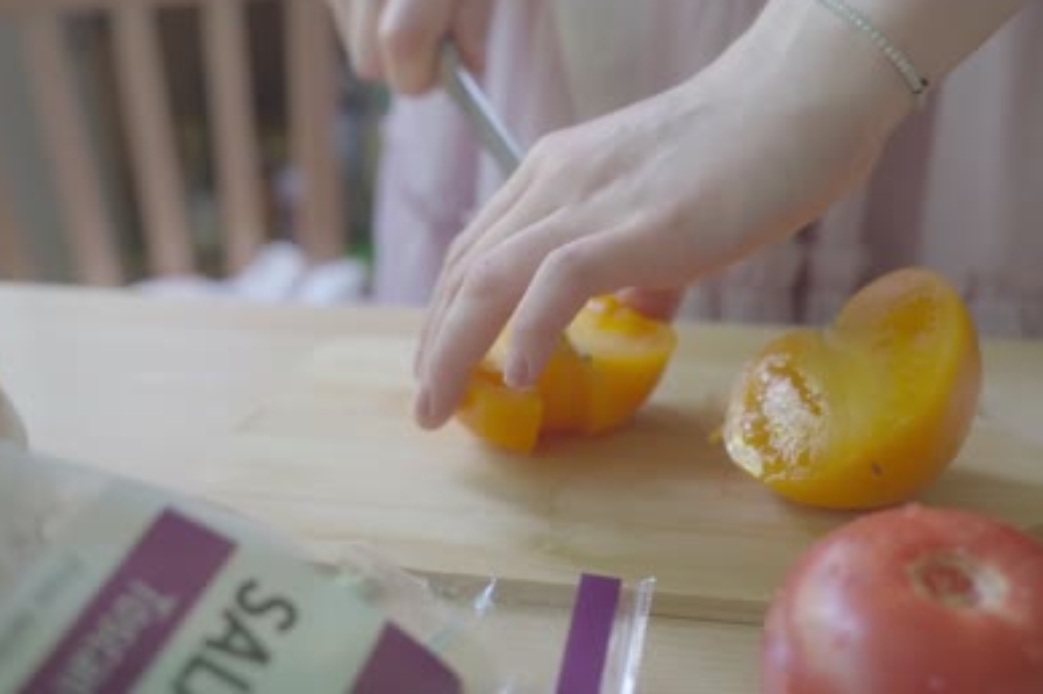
1. Could you estimate how far the chair slat at 151,140 is from the camera, in cm? Return JSON.
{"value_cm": 114.3}
2. Can you see whether the sliced yellow tomato at 862,397 or the knife blade is farther from the camera? Return JSON.
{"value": "knife blade"}
3. The sliced yellow tomato at 862,397, length end to end, in cm? Return JSON.
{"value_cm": 8.4}
4. I'm curious how wide the chair slat at 151,140 is. Report lengths in cm. Return JSON.
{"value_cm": 2.7}
5. What is the Euclidean distance between the knife blade at 478,111 and the sliced yellow tomato at 862,397, in cm? Return JSON.
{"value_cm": 19.8}
